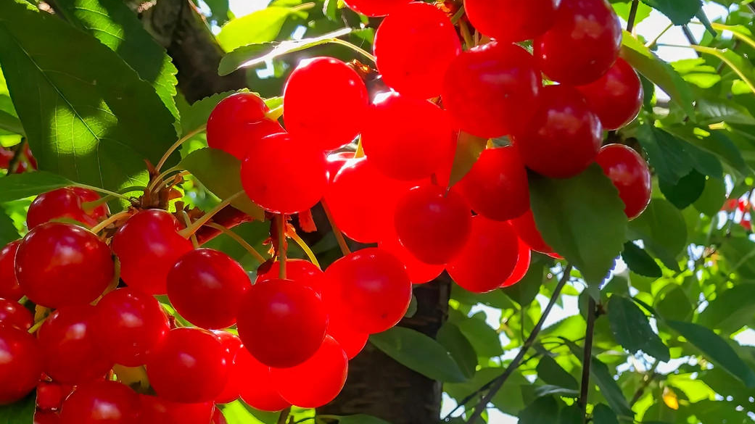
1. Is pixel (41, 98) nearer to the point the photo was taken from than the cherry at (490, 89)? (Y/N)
N
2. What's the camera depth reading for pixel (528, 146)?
I'd say 31.5 cm.
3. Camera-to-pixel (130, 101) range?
About 35.6 cm.
